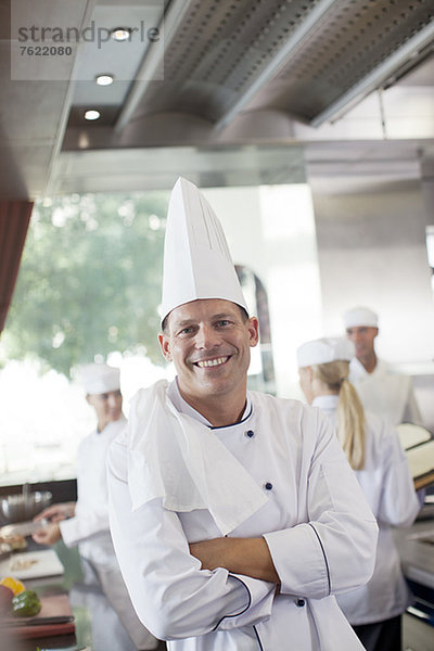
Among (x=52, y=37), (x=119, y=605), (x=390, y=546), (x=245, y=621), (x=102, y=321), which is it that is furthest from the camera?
(x=102, y=321)

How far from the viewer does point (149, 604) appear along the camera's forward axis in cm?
104

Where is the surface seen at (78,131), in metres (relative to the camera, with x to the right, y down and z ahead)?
(-0.48, -0.68, 2.54)

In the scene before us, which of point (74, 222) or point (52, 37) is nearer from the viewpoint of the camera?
point (52, 37)

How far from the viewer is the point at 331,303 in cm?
276

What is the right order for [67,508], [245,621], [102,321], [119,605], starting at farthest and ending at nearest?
1. [102,321]
2. [67,508]
3. [119,605]
4. [245,621]

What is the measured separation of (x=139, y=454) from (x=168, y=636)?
27 centimetres

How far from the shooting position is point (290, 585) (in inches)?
42.5

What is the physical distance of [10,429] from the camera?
114 inches

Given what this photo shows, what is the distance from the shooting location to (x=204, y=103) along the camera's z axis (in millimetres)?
2434

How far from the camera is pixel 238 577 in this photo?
1057 mm

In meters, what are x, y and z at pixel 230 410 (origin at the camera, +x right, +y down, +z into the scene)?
(0.02, 0.14, 1.22)

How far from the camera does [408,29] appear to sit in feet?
6.12

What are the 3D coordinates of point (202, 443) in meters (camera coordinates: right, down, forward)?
(-0.02, 0.19, 1.18)

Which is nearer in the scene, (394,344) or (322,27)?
(322,27)

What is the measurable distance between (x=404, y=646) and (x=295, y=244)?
4.84ft

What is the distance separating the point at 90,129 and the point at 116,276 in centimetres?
81

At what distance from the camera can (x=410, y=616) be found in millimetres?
2084

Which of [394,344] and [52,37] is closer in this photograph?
[52,37]

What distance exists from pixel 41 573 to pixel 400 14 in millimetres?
1695

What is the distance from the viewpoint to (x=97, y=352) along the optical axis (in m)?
3.04

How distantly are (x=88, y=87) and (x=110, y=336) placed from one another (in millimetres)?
1184
